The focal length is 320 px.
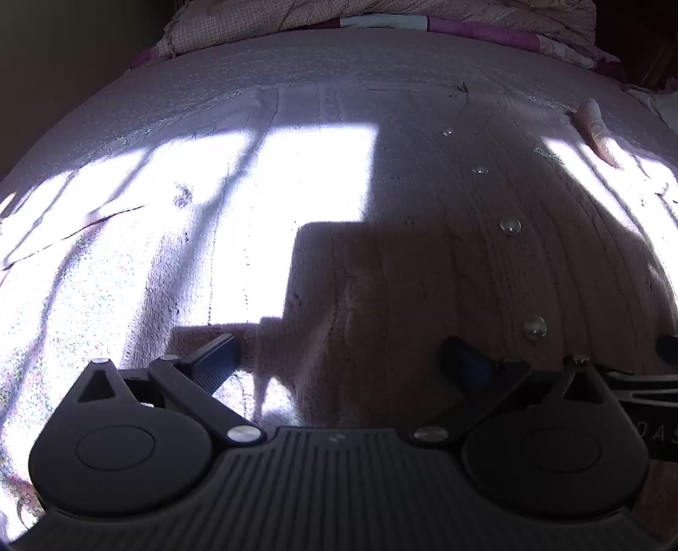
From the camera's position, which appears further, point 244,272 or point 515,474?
point 244,272

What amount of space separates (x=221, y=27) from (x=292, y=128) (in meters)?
0.73

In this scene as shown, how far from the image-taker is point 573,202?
202 millimetres

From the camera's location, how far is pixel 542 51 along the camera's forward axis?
2.422 feet

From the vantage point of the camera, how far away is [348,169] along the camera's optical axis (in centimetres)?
22.8

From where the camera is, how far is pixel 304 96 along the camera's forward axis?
328mm

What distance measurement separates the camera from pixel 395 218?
7.53 inches

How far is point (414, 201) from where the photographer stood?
0.20 m

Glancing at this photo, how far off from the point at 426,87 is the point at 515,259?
288mm

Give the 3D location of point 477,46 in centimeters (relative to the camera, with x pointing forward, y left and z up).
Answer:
(63.2, -36.4, 58.3)

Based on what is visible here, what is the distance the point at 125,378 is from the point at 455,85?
0.46 m

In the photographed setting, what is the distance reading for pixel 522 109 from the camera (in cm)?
31.6

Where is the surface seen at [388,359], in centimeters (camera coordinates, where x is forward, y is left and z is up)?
(13.5, -2.1, -4.1)

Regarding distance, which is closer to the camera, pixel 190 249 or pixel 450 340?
pixel 450 340

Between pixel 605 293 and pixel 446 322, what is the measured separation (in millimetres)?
116

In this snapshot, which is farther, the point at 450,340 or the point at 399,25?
the point at 399,25

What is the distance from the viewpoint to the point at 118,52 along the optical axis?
1.40 metres

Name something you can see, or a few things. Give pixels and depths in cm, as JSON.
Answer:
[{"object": "bed", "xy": [211, 85], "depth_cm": 41.7}]
